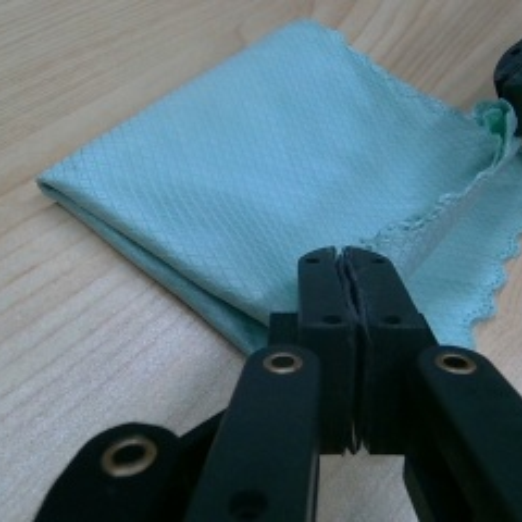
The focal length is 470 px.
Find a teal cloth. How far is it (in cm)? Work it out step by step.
Location: (294, 157)
Opposite edges: (127, 122), (503, 282)
Apparent size = √((503 − 127)² + (282 − 122)²) = 409 px
Physical size ≈ 12.7 cm
Depth = focal length × physical size / apparent size = 470 × 12.7 / 409 = 14.6 cm
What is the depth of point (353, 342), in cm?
8.0
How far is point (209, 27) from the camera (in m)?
0.204
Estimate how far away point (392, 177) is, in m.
0.159
